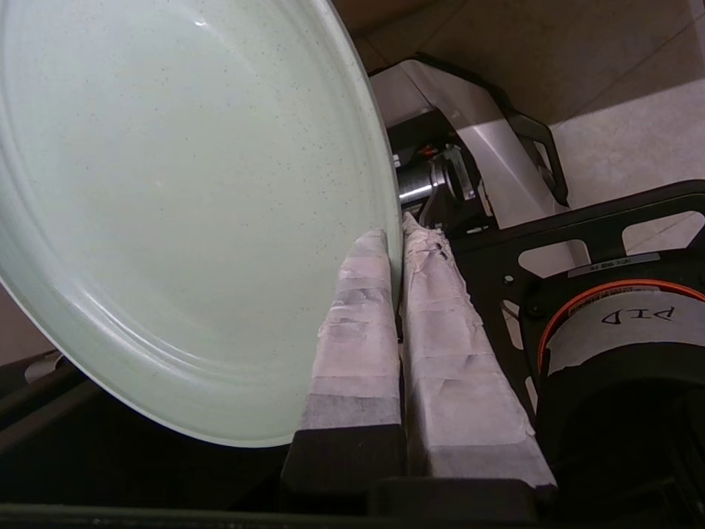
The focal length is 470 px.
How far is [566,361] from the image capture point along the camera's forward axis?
21.0cm

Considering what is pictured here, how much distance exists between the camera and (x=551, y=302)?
0.847 feet

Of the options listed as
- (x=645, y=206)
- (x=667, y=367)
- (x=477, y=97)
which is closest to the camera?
(x=667, y=367)

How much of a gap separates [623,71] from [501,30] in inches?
9.52

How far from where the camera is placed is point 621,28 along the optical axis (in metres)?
0.865

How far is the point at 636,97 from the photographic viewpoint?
91.1 centimetres

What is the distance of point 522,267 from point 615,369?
0.303 ft

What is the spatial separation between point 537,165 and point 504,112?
0.116 m

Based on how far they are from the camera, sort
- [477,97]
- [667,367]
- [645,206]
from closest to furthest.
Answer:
[667,367] < [645,206] < [477,97]

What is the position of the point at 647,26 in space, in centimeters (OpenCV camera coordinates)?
(53.1, -42.9, 85.3)

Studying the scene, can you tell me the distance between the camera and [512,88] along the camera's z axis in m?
0.968

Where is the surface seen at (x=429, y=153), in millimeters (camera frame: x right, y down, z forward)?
(142, -206, 885)

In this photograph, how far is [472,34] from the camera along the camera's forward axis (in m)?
0.942

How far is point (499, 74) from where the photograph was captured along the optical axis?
96.2 centimetres

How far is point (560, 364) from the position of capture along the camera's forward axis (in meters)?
0.211

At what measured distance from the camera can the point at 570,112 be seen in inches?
37.72

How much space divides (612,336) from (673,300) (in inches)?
1.47

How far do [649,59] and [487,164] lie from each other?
1.209ft

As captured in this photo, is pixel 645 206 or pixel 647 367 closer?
pixel 647 367

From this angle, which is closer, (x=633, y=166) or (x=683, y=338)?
(x=683, y=338)

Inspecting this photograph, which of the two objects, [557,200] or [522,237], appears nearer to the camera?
[522,237]

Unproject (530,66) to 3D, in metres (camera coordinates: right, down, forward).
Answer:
(0.351, -0.391, 0.940)

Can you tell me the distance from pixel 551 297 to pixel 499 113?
2.225 ft
